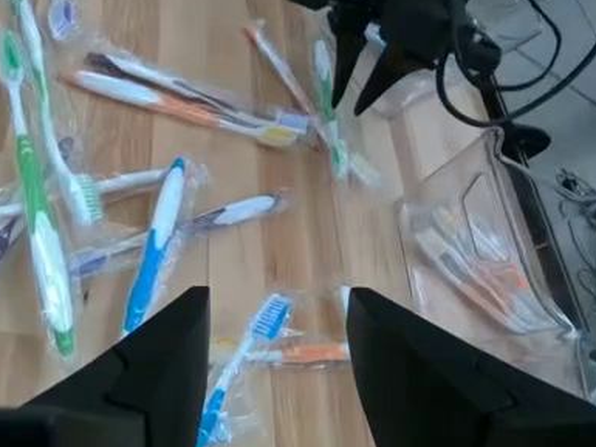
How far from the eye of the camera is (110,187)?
0.938ft

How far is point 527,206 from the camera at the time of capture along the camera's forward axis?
662 mm

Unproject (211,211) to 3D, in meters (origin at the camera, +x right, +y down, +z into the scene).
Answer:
(-0.060, -0.008, 0.338)

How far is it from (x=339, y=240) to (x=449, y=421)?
0.34 meters

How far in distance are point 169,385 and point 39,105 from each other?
0.25m

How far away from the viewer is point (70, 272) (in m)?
0.24

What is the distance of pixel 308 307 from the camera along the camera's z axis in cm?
36.0

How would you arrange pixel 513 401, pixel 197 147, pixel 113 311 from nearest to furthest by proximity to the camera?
1. pixel 513 401
2. pixel 113 311
3. pixel 197 147

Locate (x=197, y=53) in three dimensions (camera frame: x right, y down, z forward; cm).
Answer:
(-8.2, -13.8, 39.9)

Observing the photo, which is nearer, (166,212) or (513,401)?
(513,401)

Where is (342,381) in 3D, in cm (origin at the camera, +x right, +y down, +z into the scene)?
(2.9, 10.8, 35.1)

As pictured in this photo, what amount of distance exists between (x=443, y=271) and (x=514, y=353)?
0.362ft

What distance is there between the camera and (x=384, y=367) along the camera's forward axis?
0.09 m

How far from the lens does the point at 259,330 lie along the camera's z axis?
0.999ft

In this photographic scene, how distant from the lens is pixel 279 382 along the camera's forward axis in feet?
1.04

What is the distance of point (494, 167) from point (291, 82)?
183 mm

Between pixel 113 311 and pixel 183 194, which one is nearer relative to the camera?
pixel 113 311

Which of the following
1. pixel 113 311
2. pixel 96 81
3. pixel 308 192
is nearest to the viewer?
pixel 113 311

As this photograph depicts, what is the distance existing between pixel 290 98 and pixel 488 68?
0.16 m

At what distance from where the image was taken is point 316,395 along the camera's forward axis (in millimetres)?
331

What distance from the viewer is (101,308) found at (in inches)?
10.25

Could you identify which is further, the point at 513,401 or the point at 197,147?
the point at 197,147

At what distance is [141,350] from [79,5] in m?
0.35
